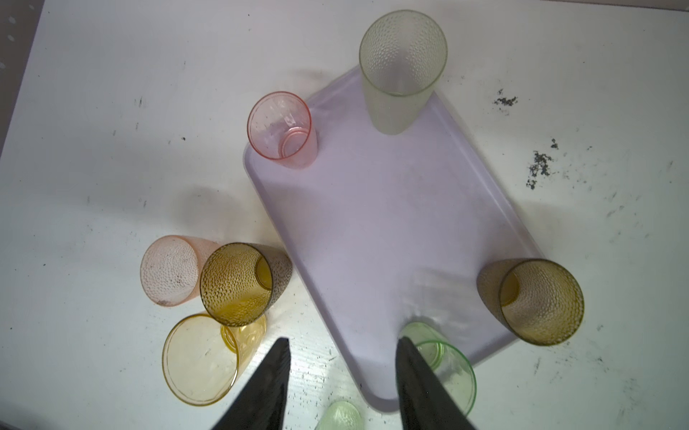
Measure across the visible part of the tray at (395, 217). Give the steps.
Physical size: about 39.1 cm
Opposite edges: (317, 92), (474, 364)
Size in the image = sqrt((474 - 317)^2 + (364 - 92)^2) = 314 px
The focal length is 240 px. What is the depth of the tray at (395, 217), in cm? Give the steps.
Depth = focal length * physical size / size in the image = 240 * 39.1 / 314 = 29.9 cm
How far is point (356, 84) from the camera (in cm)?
34.5
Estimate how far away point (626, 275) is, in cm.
28.8
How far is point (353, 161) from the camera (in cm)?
33.4
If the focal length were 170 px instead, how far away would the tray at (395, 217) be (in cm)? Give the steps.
Depth = focal length * physical size / size in the image = 170 * 39.1 / 314 = 21.2 cm
